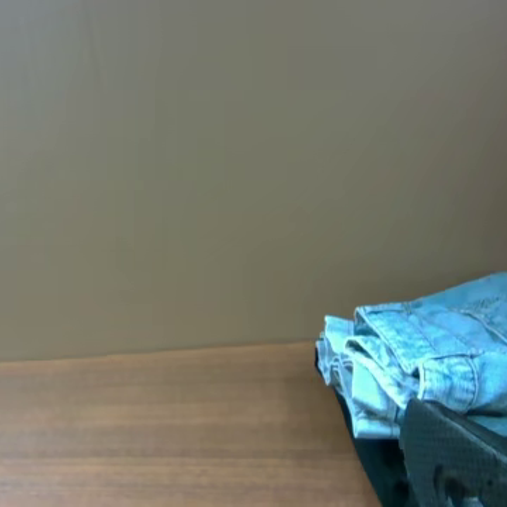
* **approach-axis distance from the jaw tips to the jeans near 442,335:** 288mm.
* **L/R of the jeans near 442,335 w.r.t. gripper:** Right.
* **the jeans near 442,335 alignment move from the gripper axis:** 235mm to the right / 179mm down.
